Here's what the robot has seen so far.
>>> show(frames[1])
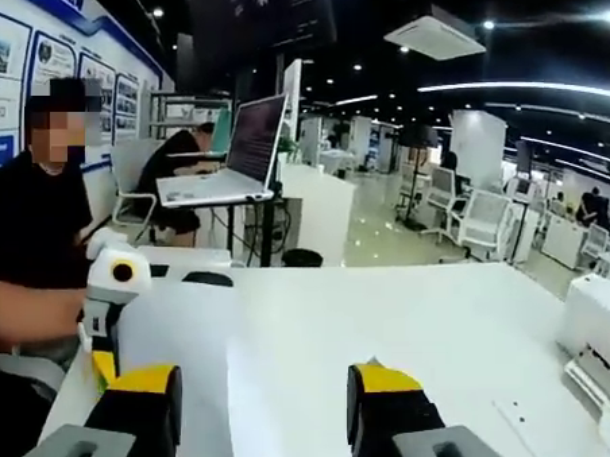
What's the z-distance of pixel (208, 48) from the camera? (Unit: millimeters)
786 mm
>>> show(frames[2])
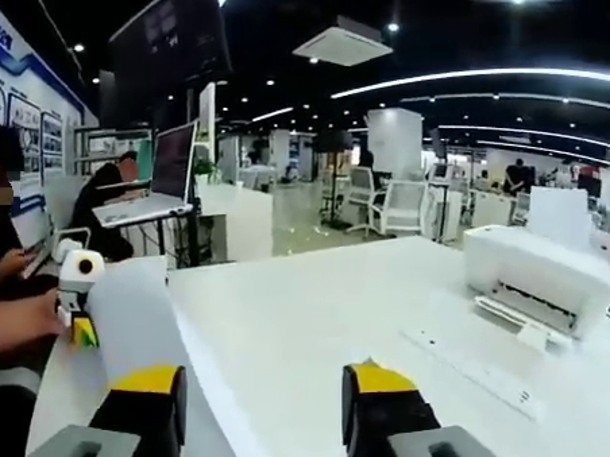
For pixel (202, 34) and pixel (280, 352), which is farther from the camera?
Pixel (202, 34)
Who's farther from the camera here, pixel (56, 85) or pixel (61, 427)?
Pixel (56, 85)
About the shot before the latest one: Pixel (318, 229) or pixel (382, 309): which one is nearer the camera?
Pixel (382, 309)
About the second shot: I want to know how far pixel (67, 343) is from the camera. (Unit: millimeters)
313 mm
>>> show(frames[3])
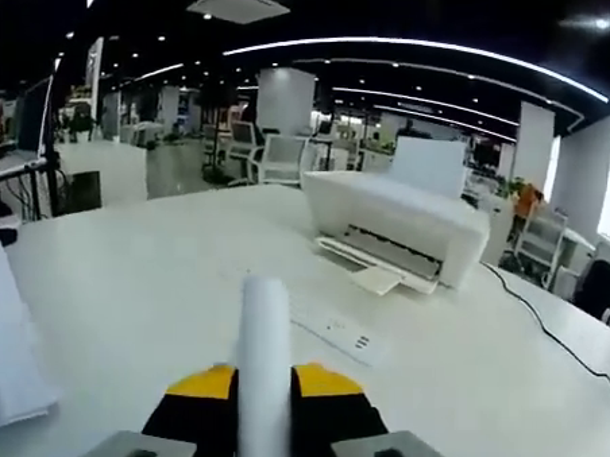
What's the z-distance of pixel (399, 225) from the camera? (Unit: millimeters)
585 mm
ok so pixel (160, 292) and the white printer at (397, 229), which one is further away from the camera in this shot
The white printer at (397, 229)
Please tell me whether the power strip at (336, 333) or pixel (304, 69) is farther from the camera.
Pixel (304, 69)
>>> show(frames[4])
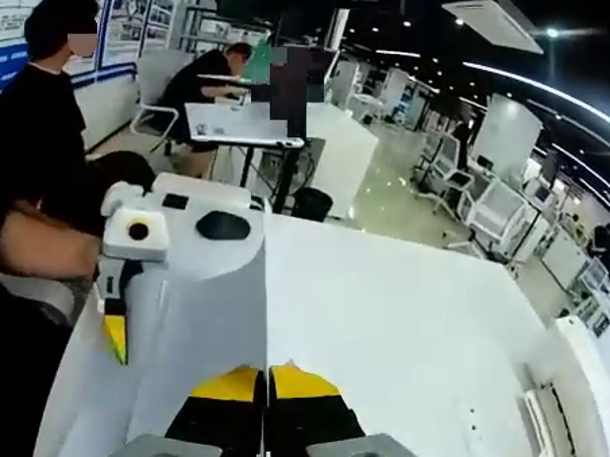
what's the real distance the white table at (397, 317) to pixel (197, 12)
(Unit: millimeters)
5326 mm
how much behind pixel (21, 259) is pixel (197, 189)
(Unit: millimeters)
352 mm
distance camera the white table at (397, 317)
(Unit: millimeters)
485 mm
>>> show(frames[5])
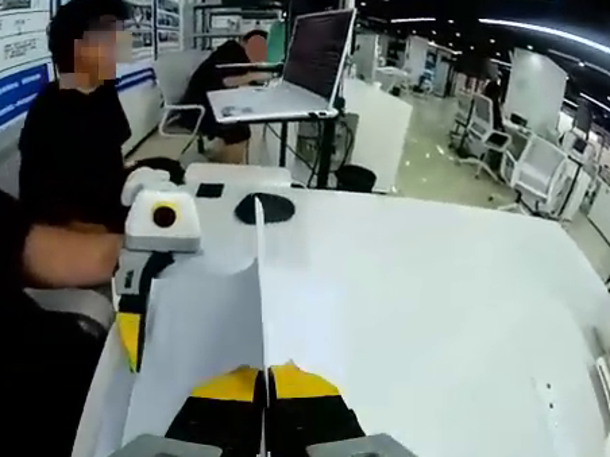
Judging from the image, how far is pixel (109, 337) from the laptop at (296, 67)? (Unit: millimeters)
784 mm
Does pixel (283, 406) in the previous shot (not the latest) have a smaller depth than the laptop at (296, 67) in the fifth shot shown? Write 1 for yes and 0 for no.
1
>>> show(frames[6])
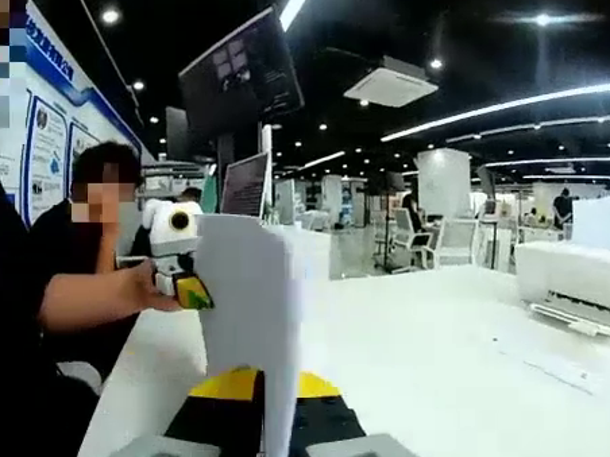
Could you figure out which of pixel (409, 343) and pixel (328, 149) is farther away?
Pixel (328, 149)
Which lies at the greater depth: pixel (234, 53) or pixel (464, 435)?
Pixel (234, 53)
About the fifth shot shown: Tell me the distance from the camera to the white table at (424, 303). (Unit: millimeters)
371 mm
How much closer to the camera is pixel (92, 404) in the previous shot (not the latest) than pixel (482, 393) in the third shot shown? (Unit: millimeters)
89 mm
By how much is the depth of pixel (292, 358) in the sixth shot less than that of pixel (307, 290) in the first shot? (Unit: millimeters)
476 mm
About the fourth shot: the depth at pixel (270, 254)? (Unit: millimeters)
517 mm
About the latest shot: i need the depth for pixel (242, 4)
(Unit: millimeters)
1954 mm
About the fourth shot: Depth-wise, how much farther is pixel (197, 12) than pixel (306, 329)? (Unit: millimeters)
3183 mm
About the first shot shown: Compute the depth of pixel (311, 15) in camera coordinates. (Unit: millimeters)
488 mm
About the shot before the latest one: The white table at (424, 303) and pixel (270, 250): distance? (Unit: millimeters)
241 mm
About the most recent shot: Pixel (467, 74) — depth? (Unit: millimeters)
2866 mm
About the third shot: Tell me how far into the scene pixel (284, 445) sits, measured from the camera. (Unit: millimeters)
71 mm
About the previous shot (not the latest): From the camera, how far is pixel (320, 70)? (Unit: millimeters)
601 mm
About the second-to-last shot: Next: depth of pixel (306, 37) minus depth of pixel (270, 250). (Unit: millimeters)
236 mm
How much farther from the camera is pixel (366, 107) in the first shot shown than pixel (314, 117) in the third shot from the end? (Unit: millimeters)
3353 mm
